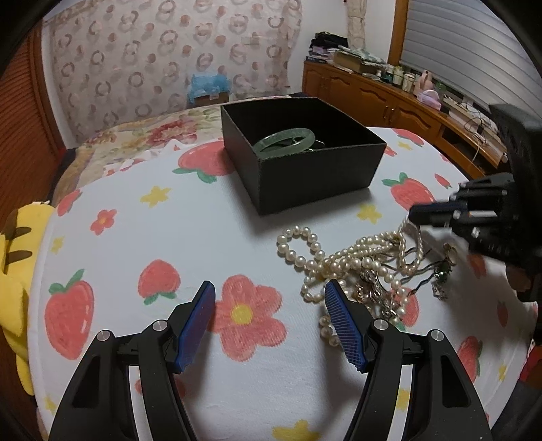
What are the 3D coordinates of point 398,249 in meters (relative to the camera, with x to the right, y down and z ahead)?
(0.109, 0.016, 0.154)

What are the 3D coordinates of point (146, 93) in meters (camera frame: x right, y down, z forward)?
(-1.085, -1.201, 1.285)

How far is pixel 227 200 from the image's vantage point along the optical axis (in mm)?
184

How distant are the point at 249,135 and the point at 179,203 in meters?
0.12

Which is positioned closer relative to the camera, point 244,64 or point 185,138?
point 185,138

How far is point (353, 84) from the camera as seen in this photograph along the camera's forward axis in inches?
49.47

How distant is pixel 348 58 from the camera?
1.16 meters

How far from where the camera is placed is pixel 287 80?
1.69 meters

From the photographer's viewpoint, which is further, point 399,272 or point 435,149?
point 435,149

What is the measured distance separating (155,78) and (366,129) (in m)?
1.93

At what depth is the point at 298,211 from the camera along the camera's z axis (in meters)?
0.18

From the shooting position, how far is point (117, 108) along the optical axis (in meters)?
1.23

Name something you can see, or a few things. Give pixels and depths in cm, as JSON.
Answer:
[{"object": "matt black cardboard-like box", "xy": [305, 176], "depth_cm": 15.5}]

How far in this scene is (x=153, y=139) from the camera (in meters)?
0.83

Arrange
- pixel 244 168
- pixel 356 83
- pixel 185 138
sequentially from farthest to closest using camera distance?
pixel 356 83
pixel 185 138
pixel 244 168

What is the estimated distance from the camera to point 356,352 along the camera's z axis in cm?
6.6

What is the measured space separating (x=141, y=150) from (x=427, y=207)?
1.02 m

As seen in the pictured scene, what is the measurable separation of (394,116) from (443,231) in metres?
1.34
